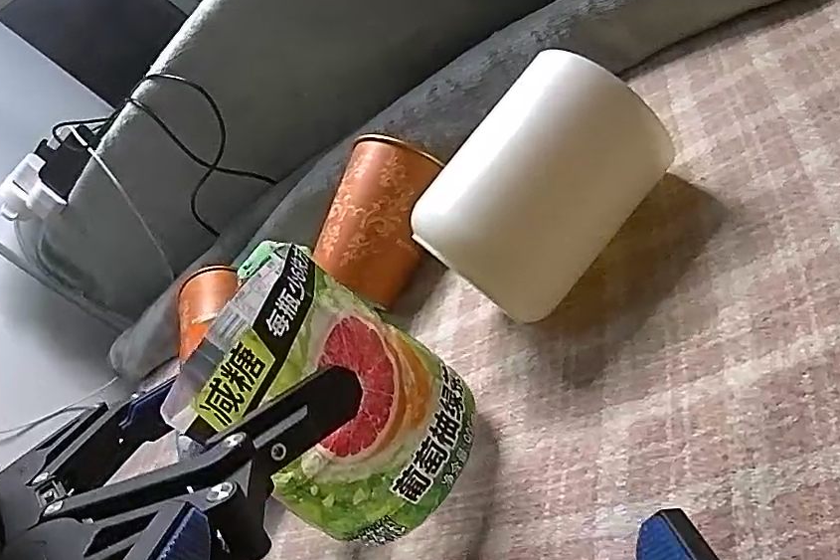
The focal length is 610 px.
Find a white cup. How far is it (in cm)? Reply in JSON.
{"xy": [533, 197], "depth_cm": 21.4}
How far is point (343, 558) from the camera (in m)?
0.266
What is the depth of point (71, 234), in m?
0.588
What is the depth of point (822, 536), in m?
0.131
